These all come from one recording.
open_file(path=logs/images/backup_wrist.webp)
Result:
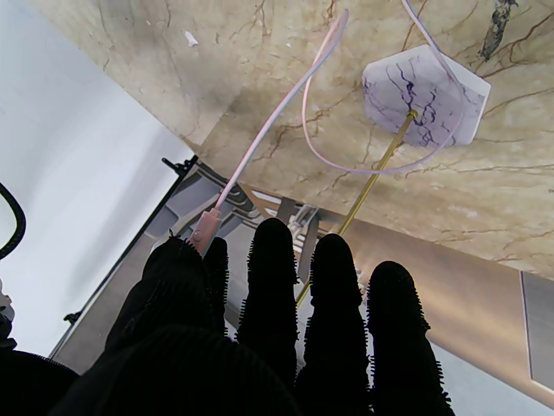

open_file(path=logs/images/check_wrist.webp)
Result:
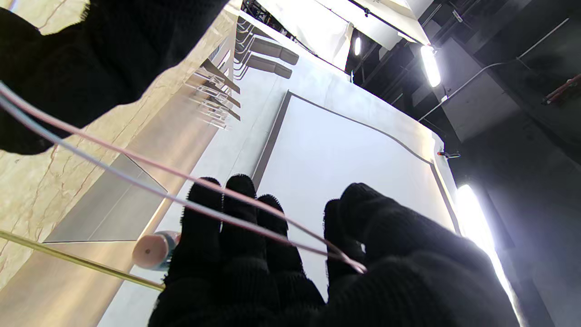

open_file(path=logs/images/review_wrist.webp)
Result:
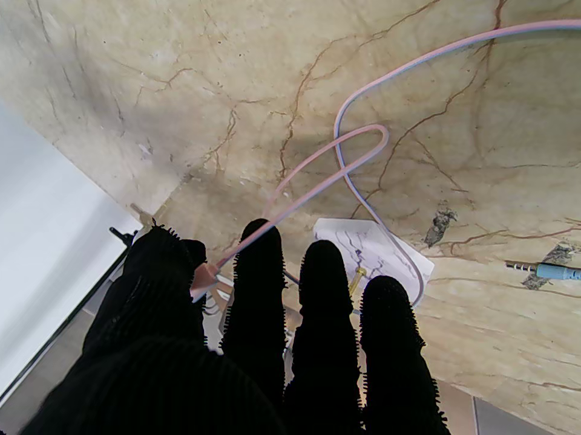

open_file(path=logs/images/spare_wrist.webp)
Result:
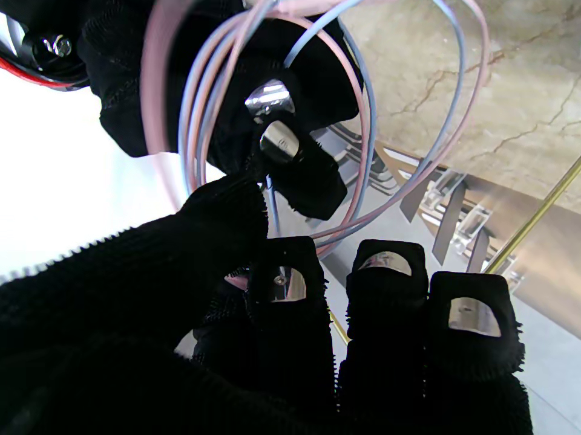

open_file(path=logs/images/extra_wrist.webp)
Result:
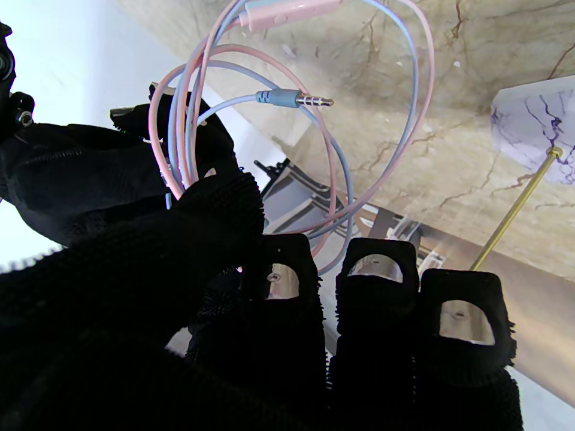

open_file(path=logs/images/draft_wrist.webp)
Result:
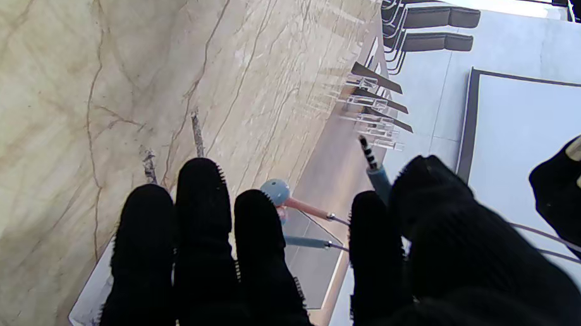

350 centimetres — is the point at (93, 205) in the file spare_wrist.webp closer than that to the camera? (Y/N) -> Y
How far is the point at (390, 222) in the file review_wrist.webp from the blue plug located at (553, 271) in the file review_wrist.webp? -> 8.5 centimetres
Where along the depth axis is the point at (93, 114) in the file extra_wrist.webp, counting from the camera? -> 139.9 centimetres
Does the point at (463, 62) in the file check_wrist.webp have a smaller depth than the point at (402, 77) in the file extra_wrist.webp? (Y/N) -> N
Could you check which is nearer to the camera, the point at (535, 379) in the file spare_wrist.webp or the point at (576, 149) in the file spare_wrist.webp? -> the point at (576, 149) in the file spare_wrist.webp
